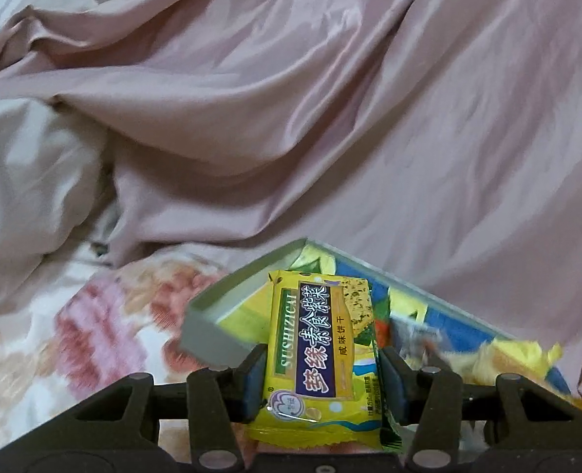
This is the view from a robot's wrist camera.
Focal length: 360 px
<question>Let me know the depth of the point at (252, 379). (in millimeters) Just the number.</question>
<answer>107</answer>
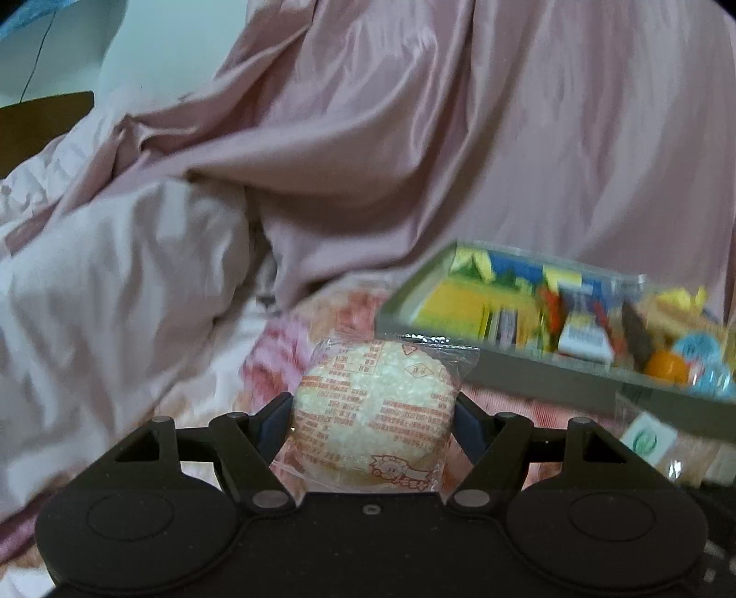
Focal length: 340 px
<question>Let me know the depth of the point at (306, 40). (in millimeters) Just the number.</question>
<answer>332</answer>
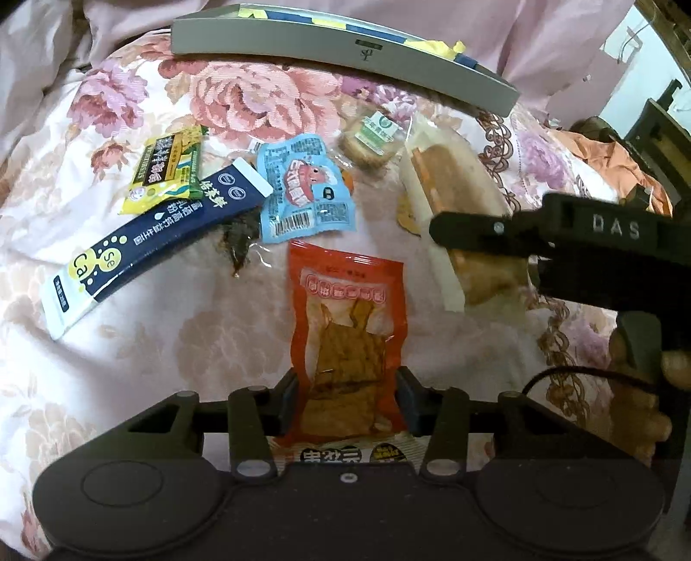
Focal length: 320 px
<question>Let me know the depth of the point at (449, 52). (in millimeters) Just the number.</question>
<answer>378</answer>
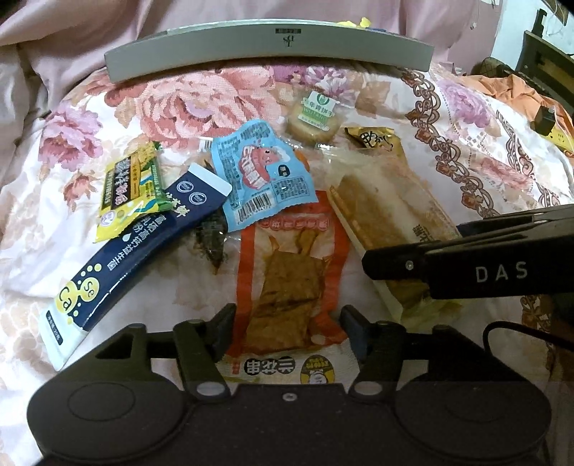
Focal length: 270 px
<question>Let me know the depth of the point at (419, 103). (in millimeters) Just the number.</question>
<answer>255</answer>
